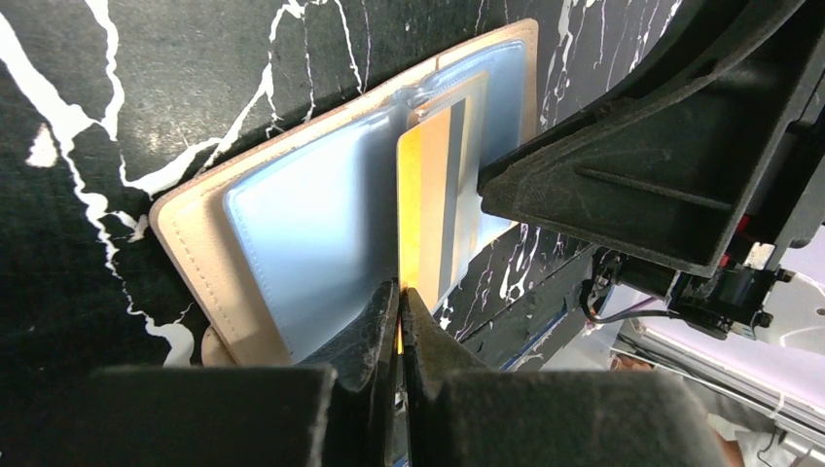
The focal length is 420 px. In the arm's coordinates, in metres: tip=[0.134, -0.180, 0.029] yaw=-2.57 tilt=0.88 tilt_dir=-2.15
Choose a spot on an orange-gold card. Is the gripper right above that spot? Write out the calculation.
Orange-gold card: at (428, 204)
Spot straight below the gripper: (380, 277)
Error right in the picture ≈ 0.021 m
Error up in the picture ≈ 0.025 m
Picture right, in the arm's axes = (cos(yaw), sin(yaw)) = (cos(-2.57), sin(-2.57)) = (-0.841, -0.541)
Picture up, in the arm's axes = (-sin(yaw), cos(yaw)) = (0.541, -0.841)
Move = error right * picture right + error up * picture up = 0.021 * (-0.841, -0.541) + 0.025 * (0.541, -0.841) = (-0.004, -0.032) m
New position = tip + move = (0.134, -0.180) + (-0.004, -0.032) = (0.130, -0.212) m
Length of the move = sqrt((-0.004)^2 + (-0.032)^2) = 0.032 m
Lined up (within 0.02 m)? 0.032 >= 0.02, so no
